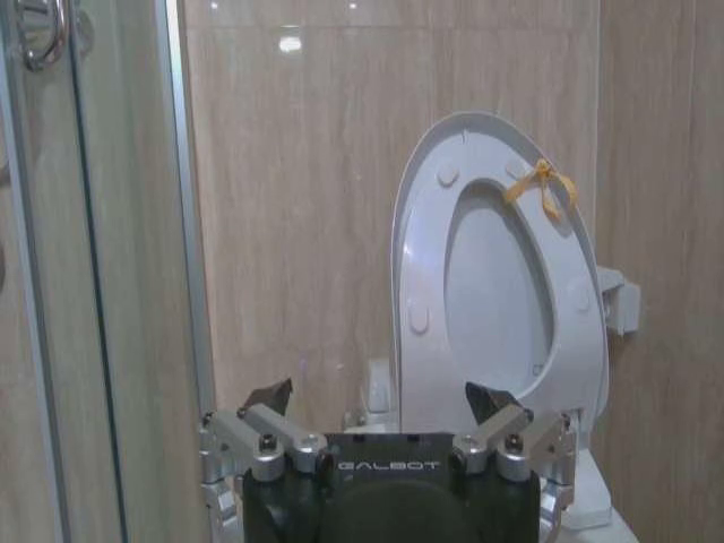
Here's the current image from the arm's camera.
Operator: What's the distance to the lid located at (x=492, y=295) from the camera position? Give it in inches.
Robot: Somewhere near 28.1 inches.
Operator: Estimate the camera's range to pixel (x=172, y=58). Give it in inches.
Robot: About 32.5 inches from the camera.
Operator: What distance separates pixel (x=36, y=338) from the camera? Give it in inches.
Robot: It's roughly 19.7 inches from the lens.
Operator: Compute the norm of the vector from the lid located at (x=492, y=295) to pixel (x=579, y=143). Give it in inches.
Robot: Roughly 22.0 inches in a straight line.
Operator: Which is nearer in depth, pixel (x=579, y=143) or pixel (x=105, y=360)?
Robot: Pixel (x=105, y=360).
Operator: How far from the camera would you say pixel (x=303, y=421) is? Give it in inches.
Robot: 37.8 inches from the camera.
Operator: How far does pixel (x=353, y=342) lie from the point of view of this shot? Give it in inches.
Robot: The camera is 38.3 inches from pixel (x=353, y=342).
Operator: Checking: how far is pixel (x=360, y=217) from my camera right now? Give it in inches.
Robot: 37.5 inches or so.
